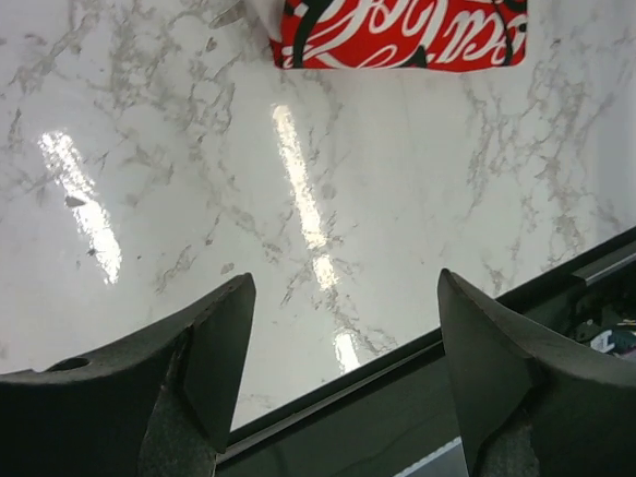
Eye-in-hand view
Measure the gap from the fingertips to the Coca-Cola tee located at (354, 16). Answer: about 0.171 metres
